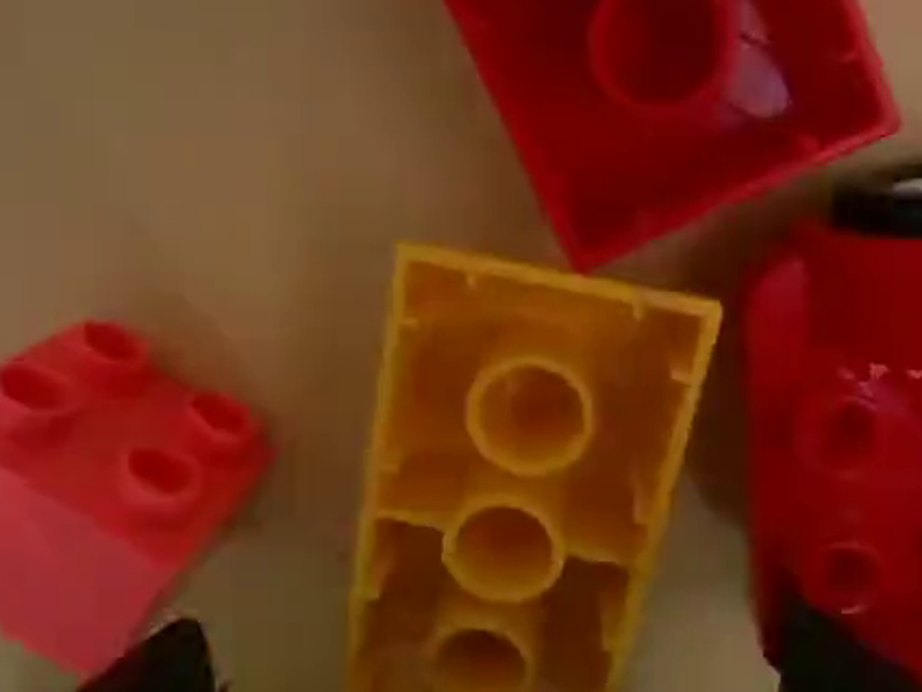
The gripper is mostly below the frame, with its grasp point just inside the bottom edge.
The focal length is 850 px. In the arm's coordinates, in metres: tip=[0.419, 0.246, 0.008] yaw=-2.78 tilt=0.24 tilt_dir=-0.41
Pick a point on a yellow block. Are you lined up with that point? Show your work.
Yellow block: pixel (531, 421)
Going straight down, the gripper lands at: (500, 654)
Gap right in the image ≈ 0.003 m
Gap up in the image ≈ 0.027 m
Image right, in the arm's axes = (cos(yaw), sin(yaw)) = (cos(-2.78), sin(-2.78)) = (-0.935, -0.354)
Image up, in the arm's axes = (-sin(yaw), cos(yaw)) = (0.354, -0.935)
Move = gap right × image right + gap up × image up = 0.003 × (-0.935, -0.354) + 0.027 × (0.354, -0.935) = (0.007, -0.026) m
New position = tip + move = (0.419, 0.246) + (0.007, -0.026) = (0.426, 0.220) m
Length of the move = √(0.007² + (-0.026)²) = 0.027 m
Lined up (within 0.02 m)? 0.027 ≥ 0.02, so no
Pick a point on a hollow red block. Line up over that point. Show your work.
Hollow red block: pixel (662, 29)
Going straight down, the gripper lands at: (500, 654)
Gap right in the image ≈ 0.014 m
Gap up in the image ≈ 0.066 m
Image right, in the arm's axes = (cos(yaw), sin(yaw)) = (cos(-2.78), sin(-2.78)) = (-0.935, -0.354)
Image up, in the arm's axes = (-sin(yaw), cos(yaw)) = (0.354, -0.935)
Move = gap right × image right + gap up × image up = 0.014 × (-0.935, -0.354) + 0.066 × (0.354, -0.935) = (0.010, -0.067) m
New position = tip + move = (0.419, 0.246) + (0.010, -0.067) = (0.429, 0.179) m
Length of the move = √(0.010² + (-0.067)²) = 0.068 m
Lined up already (within 0.02 m)? 0.068 ≥ 0.02, so no
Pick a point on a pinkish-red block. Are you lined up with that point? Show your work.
Pinkish-red block: pixel (66, 486)
Going straight down, the gripper lands at: (500, 654)
Gap right in the image ≈ -0.045 m
Gap up in the image ≈ 0.022 m
Image right, in the arm's axes = (cos(yaw), sin(yaw)) = (cos(-2.78), sin(-2.78)) = (-0.935, -0.354)
Image up, in the arm's axes = (-sin(yaw), cos(yaw)) = (0.354, -0.935)
Move = gap right × image right + gap up × image up = -0.045 × (-0.935, -0.354) + 0.022 × (0.354, -0.935) = (0.050, -0.005) m
New position = tip + move = (0.419, 0.246) + (0.050, -0.005) = (0.469, 0.241) m
Length of the move = √(0.050² + (-0.005)²) = 0.050 m
Lined up (within 0.02 m)? 0.050 ≥ 0.02, so no
